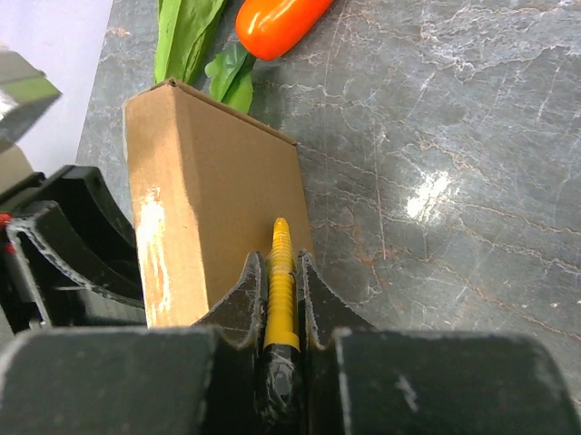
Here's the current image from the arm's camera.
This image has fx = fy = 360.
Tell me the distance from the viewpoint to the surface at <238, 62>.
27.3 cm.

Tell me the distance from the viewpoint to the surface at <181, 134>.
15.7 cm.

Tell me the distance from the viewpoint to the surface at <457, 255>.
20.2 cm.

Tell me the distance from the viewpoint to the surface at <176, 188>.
15.5 cm.

